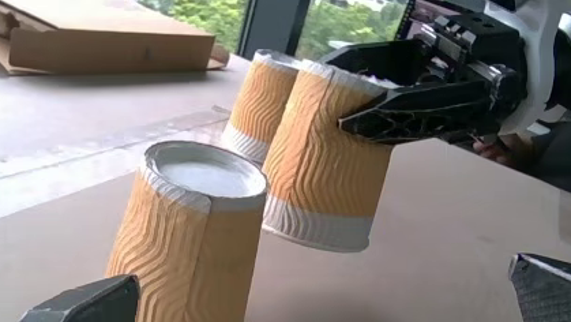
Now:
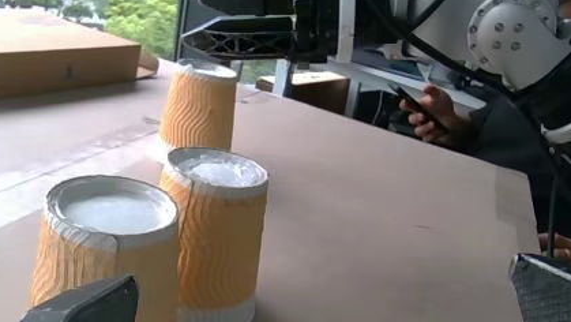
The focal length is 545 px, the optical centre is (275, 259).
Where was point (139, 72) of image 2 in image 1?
[210, 63]
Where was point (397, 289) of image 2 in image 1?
[460, 295]
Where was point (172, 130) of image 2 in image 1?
[244, 118]
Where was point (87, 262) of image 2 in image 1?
[179, 220]
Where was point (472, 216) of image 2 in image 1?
[534, 234]
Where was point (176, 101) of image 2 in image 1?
[251, 90]
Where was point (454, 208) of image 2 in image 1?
[516, 224]
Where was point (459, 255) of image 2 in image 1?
hidden
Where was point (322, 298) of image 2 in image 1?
[385, 294]
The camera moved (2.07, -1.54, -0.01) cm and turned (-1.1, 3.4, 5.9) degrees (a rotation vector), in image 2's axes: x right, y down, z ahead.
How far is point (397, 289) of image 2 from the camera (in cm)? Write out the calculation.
In image 1: (460, 295)
Lens distortion: small
Corrected for the turn = (460, 295) rotated by (1.1, -3.4, -5.9) degrees = (427, 267)
Parallax in x = 427 − 397 = 30 px
Pixels from centre = 427 − 275 = 152 px
Depth = (focal length × move right − pixels from centre × move ahead) / parallax = (545 × 2.07 − 152 × (-0.01)) / 30 = (1128.15 − (-1.52)) / 30 = 1129.67 / 30 = 37.7 cm
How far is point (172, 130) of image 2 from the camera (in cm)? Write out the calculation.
In image 1: (244, 118)
Lens distortion: small
Corrected for the turn = (244, 118) rotated by (1.1, -3.4, -5.9) degrees = (196, 112)
Parallax in x = 196 − 172 = 24 px
Pixels from centre = 196 − 275 = -79 px
Depth = (focal length × move right − pixels from centre × move ahead) / parallax = (545 × 2.07 − (-79) × (-0.01)) / 24 = (1128.15 − 0.79) / 24 = 1127.36 / 24 = 47.0 cm
